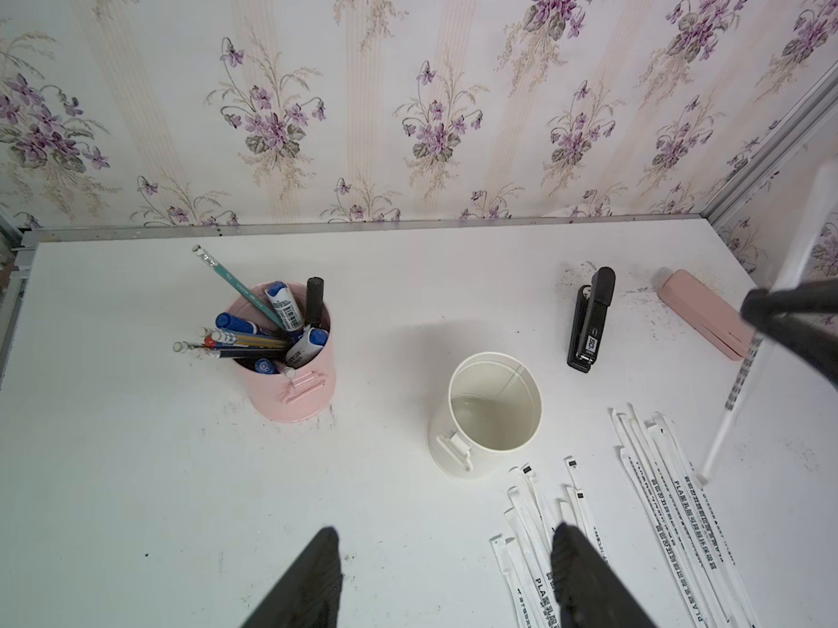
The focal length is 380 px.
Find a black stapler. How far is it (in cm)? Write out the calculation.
Pixel: (593, 322)
Endpoints: (576, 369), (602, 267)
Apparent span = sqrt((602 - 576)**2 + (369 - 267)**2) = 105 px
Physical span ~ 15.1 cm
Depth = focal length * physical span / apparent span = 380 * 15.1 / 105 = 54.6 cm
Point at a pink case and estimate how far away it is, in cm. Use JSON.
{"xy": [703, 315], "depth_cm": 61.2}
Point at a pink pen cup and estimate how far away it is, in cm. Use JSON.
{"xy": [298, 391], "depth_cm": 34.7}
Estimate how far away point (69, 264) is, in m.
0.437
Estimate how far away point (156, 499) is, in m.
0.348
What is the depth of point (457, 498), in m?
0.410
